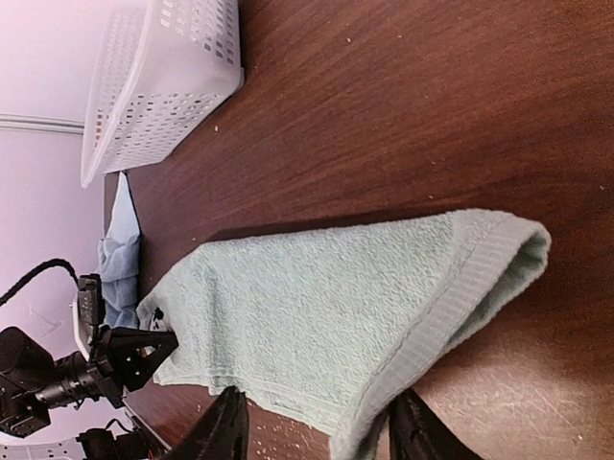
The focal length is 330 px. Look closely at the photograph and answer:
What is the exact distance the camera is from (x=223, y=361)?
10.56 inches

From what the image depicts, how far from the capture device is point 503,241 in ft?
0.350

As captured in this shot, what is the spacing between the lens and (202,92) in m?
0.238

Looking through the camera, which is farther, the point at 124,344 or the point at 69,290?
the point at 69,290

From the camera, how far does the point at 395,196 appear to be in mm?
162

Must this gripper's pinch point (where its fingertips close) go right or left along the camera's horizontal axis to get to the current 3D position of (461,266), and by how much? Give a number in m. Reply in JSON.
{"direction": "right", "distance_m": 0.057}

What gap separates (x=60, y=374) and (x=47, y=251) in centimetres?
50.6

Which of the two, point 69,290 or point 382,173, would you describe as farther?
point 69,290

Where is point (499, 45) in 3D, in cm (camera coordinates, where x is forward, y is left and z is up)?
(11.9, -8.9, 8.7)

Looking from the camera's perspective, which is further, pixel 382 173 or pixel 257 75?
pixel 257 75

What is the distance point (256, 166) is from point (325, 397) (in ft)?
0.566

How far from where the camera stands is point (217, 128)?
0.953 feet

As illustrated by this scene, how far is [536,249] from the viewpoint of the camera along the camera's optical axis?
10.7 cm

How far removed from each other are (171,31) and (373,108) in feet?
0.484

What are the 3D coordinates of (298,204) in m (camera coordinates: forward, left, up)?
(0.212, 0.008, 0.015)

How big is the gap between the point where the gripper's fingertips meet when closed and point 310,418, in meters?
0.130

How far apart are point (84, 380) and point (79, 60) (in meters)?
0.605

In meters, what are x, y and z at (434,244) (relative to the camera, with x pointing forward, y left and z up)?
(0.141, -0.056, -0.008)

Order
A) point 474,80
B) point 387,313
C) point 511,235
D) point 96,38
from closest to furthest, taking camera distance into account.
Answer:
point 511,235 → point 474,80 → point 387,313 → point 96,38

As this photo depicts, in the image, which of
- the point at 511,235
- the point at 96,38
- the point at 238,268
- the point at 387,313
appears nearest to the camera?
the point at 511,235

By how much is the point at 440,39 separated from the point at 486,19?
0.091ft

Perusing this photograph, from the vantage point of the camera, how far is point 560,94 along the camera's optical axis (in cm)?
10.2

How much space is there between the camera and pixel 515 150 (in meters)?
0.119

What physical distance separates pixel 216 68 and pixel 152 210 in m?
0.263

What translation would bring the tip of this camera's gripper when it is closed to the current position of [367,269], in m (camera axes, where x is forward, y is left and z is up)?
(0.074, -0.027, 0.033)

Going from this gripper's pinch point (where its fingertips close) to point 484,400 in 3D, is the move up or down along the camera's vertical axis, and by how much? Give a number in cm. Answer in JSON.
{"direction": "down", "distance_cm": 2.7}

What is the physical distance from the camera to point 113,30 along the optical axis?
0.364 m
